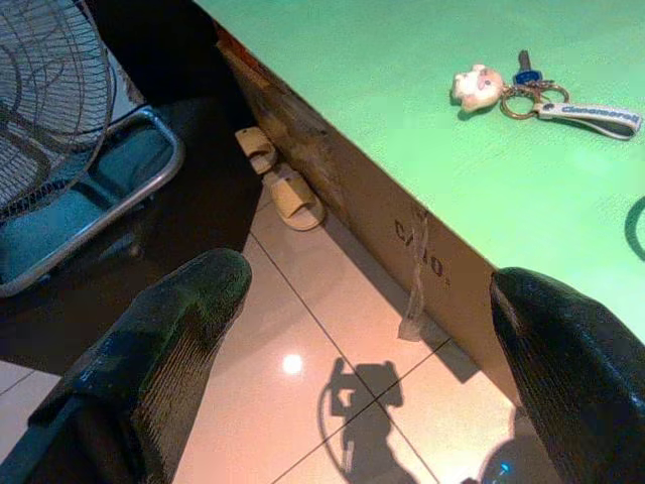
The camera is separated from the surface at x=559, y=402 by 2.9 in.
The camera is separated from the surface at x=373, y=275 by 34.1 in.
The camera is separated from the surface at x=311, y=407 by 30.1 in.
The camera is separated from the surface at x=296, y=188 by 37.1 in.
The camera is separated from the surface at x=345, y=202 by 31.0 in.
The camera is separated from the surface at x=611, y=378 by 2.4 in.
